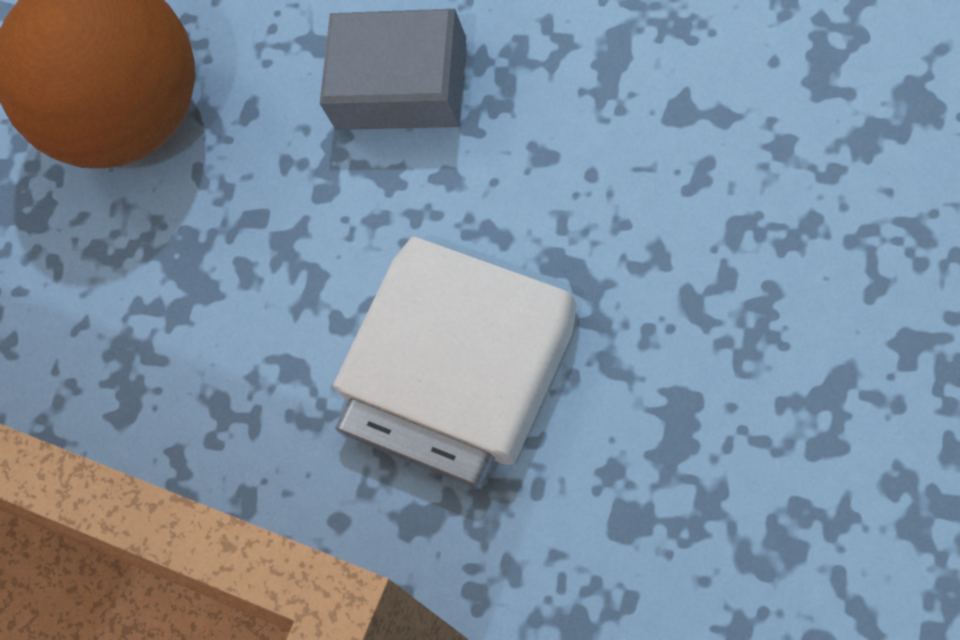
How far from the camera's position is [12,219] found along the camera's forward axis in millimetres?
361

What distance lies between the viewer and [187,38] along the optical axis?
0.34 metres

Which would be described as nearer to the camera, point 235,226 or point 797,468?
point 797,468

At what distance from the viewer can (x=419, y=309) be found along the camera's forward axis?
0.32 m

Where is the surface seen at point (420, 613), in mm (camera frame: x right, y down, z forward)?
(-10, 48, 261)

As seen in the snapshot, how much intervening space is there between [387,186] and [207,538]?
4.72 inches

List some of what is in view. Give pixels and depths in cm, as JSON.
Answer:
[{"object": "ball", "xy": [95, 78], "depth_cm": 32.4}, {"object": "plug", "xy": [453, 362], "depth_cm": 31.8}]

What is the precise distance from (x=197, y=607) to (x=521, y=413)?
7.6 centimetres

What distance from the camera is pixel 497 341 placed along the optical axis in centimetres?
31.8

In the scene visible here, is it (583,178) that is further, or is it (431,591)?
(583,178)

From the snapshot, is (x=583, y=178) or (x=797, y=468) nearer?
(x=797, y=468)

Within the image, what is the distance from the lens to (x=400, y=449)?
0.32m

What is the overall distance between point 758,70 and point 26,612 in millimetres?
191

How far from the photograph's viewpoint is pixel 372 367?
1.053ft

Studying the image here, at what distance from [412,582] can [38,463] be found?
0.09m

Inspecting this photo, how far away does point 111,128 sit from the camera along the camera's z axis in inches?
13.00

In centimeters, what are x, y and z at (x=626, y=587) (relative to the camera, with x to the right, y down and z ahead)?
(2.8, 5.2, 30.7)

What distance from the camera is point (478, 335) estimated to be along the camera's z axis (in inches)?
12.56
